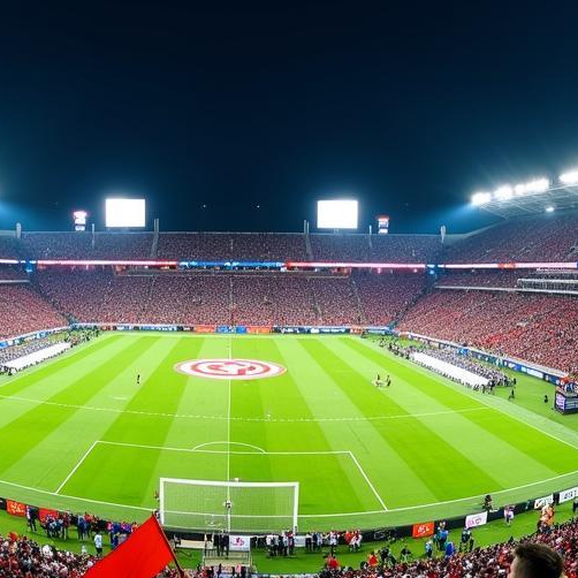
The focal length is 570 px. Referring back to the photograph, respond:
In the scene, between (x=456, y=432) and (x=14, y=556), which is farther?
(x=456, y=432)

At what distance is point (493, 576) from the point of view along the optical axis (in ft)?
50.9

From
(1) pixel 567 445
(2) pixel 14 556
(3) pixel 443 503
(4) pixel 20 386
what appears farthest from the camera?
(4) pixel 20 386

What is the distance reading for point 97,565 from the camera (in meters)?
5.43

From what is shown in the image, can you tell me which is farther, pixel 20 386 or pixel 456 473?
pixel 20 386

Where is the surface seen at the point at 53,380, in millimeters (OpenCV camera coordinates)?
(-16608, 6389, 39211)

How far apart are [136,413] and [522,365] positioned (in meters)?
29.9

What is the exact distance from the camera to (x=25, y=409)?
3230 cm

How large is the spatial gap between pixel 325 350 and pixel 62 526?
38161 mm

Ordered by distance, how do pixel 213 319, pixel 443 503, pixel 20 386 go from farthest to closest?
pixel 213 319
pixel 20 386
pixel 443 503

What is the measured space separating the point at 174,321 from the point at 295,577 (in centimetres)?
5436

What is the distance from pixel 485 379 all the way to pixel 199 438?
2135 centimetres

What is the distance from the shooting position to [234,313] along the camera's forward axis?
2831 inches

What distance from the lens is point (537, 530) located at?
2113cm

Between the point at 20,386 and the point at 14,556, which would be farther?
the point at 20,386

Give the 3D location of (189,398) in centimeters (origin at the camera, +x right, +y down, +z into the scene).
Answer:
(-638, 682, 3601)

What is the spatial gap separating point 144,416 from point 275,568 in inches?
599

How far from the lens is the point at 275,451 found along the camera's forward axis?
27.8 metres

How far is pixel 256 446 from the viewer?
93.5 ft

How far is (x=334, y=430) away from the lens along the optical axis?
103ft

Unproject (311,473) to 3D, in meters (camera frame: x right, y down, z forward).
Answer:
(0.82, 7.89, 25.66)

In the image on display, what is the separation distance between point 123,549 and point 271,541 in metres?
15.5

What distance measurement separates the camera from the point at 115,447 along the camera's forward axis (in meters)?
27.3
